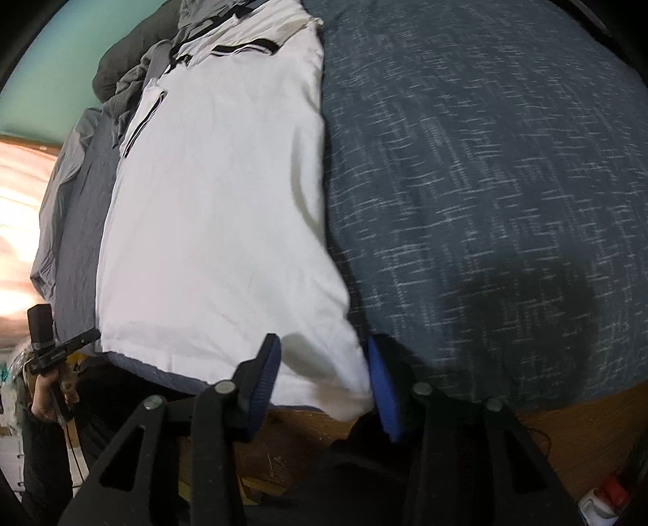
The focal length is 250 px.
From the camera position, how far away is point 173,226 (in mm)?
222

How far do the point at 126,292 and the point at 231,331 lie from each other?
0.701 feet

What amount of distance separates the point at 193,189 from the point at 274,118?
0.352 feet

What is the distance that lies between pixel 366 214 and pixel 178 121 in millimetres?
323

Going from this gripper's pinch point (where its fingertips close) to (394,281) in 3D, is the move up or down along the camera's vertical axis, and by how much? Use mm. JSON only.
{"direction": "up", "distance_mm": 34}

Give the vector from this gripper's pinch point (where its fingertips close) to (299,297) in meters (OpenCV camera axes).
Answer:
(-0.014, -0.025, 0.009)

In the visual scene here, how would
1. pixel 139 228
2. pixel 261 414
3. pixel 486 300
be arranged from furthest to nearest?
pixel 139 228, pixel 486 300, pixel 261 414

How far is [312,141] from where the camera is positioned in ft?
0.501

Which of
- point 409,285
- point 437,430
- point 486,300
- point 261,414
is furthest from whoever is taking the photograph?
point 409,285

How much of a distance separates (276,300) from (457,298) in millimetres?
101

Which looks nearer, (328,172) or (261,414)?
(261,414)

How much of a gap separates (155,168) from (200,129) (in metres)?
0.101

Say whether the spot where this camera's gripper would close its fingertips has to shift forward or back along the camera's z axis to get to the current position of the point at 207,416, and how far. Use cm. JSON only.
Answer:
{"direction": "back", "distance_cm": 6.9}

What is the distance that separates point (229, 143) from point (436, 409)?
0.823 feet

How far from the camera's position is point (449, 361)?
108 mm

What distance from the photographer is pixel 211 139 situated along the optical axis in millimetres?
214

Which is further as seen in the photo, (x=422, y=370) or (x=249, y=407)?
(x=422, y=370)

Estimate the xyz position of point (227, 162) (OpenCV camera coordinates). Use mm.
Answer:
(-87, -104, 197)

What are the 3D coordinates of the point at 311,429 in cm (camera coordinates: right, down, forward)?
(-3.7, 46.5, 66.0)

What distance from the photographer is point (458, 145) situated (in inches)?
4.66

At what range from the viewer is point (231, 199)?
18.6cm

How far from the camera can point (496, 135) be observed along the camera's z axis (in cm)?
10.6

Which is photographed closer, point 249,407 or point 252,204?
point 249,407

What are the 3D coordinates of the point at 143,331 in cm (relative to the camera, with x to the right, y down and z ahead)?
(-19.6, 6.0, 21.5)

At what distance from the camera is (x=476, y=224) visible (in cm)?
11.1

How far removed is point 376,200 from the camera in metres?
0.141

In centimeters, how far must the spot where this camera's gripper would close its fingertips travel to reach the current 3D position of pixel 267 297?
4.8
